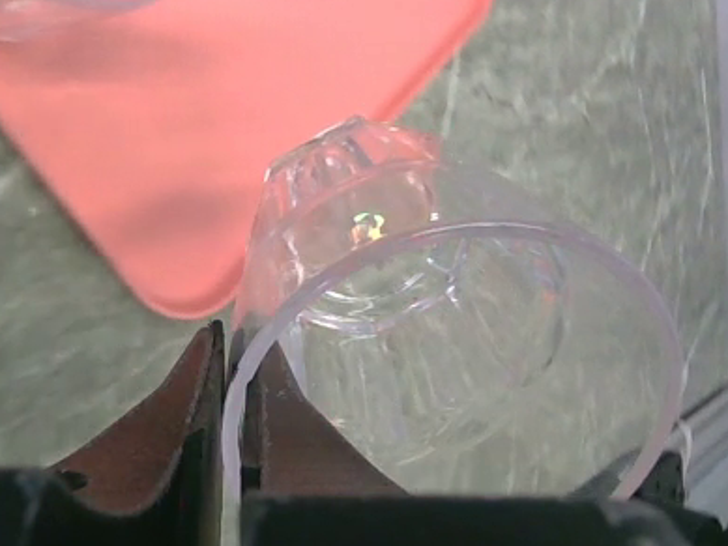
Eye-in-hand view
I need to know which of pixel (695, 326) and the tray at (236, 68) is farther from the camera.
pixel (695, 326)
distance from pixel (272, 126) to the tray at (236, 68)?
33 mm
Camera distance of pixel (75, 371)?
286 mm
